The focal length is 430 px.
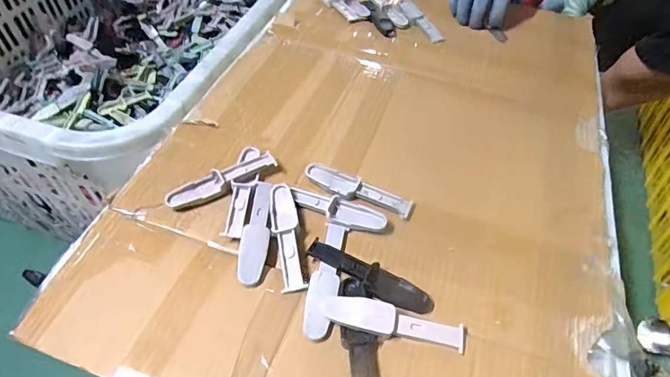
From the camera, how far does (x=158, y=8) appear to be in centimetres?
111.0

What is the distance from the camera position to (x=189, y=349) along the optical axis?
0.999 feet

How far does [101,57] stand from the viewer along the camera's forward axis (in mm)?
938

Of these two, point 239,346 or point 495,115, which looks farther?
point 495,115

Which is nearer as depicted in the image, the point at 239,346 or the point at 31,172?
the point at 239,346

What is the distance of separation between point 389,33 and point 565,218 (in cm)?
33.7

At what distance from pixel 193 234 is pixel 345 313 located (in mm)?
153

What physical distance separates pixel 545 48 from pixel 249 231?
0.483 m

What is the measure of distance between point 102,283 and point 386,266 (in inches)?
8.86

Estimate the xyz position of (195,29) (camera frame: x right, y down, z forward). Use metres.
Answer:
(-0.344, -0.392, 1.066)

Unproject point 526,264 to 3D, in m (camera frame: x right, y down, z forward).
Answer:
(0.163, 0.065, 0.369)

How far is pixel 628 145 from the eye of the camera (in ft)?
3.661

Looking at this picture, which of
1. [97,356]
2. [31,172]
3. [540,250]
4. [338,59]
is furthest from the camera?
[31,172]

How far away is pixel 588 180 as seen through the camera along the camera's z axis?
435mm

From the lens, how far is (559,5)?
725 millimetres

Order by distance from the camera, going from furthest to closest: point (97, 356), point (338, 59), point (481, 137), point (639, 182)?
point (639, 182)
point (338, 59)
point (481, 137)
point (97, 356)

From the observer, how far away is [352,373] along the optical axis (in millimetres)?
299

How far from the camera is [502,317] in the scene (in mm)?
337

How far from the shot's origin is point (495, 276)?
1.183ft

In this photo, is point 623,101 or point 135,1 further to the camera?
point 135,1

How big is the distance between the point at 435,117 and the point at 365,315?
272mm

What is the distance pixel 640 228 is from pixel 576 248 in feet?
2.265

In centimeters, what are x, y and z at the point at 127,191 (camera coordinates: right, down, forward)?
(-19.1, 0.2, 39.9)
